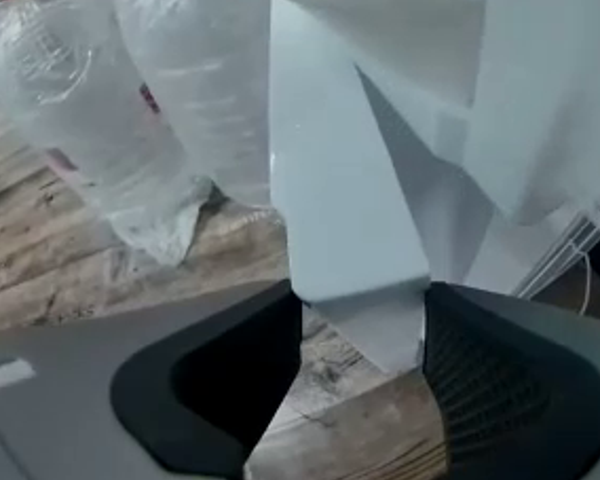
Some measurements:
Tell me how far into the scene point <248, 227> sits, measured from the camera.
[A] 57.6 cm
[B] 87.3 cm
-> A
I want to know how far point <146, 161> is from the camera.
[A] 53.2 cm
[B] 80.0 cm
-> A
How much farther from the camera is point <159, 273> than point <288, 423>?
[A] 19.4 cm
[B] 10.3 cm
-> A
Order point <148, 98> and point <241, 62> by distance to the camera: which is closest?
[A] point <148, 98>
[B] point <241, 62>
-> B
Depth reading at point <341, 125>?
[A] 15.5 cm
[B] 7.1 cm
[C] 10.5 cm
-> C
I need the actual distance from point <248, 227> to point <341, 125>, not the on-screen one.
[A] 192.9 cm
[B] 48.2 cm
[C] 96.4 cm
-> B
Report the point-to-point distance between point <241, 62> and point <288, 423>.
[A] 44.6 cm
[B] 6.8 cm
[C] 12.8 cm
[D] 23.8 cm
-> A
